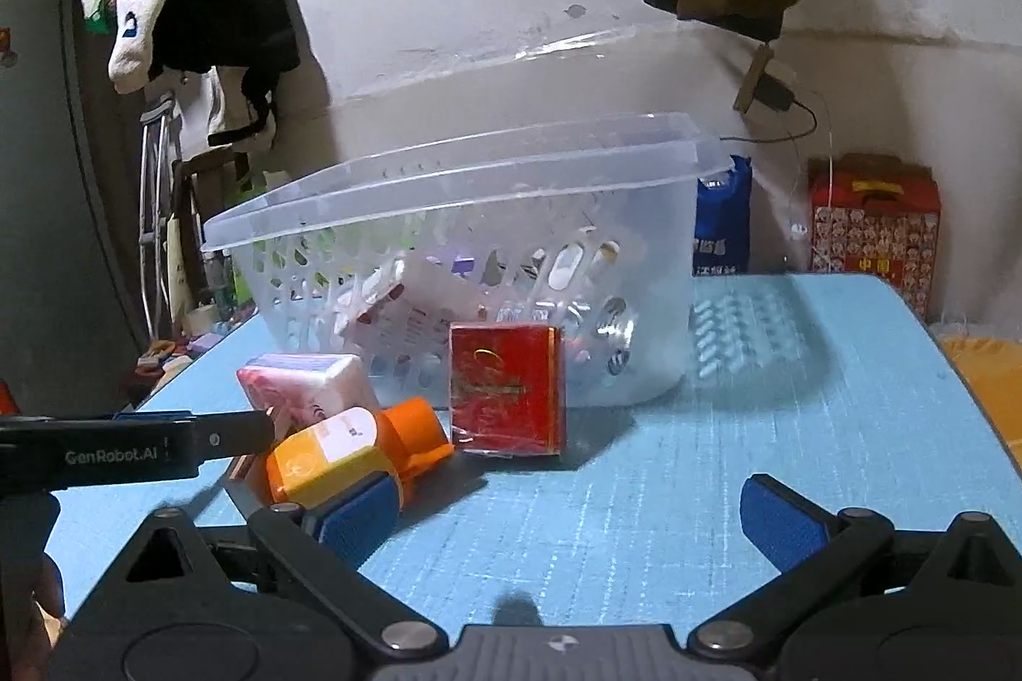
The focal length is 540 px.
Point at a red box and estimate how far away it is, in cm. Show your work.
Position in the image: (506, 387)
Endpoints: (507, 324), (507, 456)
Size in pixels = 456 - 324 = 132 px
True size ~ 5.7 cm
Depth = focal length * true size / size in pixels = 540 * 5.7 / 132 = 23.3 cm
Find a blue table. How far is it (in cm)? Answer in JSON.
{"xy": [830, 416], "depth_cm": 23.8}
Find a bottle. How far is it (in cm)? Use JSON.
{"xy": [354, 453], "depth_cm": 19.6}
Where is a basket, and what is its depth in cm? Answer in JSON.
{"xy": [461, 177], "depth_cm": 20.2}
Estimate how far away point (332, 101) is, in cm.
108.3
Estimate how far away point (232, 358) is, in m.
0.40
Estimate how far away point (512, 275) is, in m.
0.23
